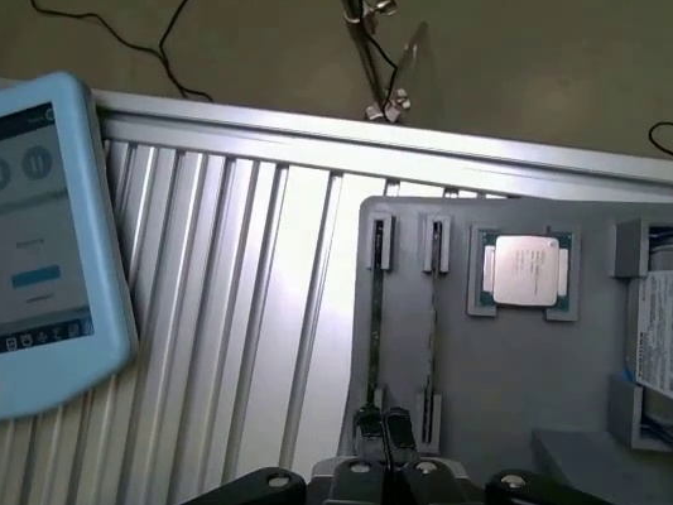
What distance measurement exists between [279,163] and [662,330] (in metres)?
0.255

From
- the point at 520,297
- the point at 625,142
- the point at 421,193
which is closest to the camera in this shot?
the point at 520,297

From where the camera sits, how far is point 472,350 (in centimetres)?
31.3

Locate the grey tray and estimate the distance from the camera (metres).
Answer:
(529, 385), 0.305 metres

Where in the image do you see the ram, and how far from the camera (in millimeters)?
[376,333], 316 millimeters

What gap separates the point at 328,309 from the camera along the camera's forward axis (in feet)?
1.116

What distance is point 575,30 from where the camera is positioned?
3.688 feet

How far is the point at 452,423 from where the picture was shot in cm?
31.2

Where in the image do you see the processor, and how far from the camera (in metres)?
(528, 274), 0.298 metres

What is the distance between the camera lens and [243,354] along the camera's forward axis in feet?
1.152

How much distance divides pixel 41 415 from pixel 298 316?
222mm

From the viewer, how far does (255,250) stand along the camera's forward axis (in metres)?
0.354

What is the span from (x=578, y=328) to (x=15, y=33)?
1.622 m

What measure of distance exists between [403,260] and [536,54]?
101.2 centimetres

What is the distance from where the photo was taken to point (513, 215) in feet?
1.028

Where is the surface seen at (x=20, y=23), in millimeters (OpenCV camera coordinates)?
(-863, -626, 1379)

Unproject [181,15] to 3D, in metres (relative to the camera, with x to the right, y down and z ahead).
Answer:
(-0.399, -0.608, 1.298)

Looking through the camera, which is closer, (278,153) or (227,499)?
(227,499)

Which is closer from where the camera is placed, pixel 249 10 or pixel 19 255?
pixel 19 255

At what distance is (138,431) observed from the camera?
36.1 centimetres
